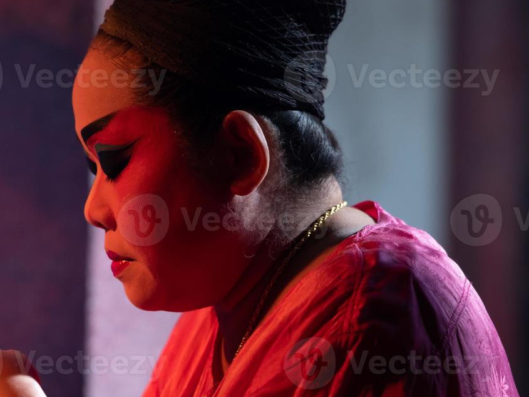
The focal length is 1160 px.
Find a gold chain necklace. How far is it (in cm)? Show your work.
Location: (281, 269)
Edge pixels: (232, 360), (342, 201)
Span in the image = sqrt((342 - 232)^2 + (360 - 201)^2) = 193 px
Real span: about 13.5 cm
Distance = focal length * real span / span in the image = 1160 * 13.5 / 193 = 81.1 cm
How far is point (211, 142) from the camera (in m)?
0.77
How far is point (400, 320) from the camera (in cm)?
69.4
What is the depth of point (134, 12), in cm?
79.8
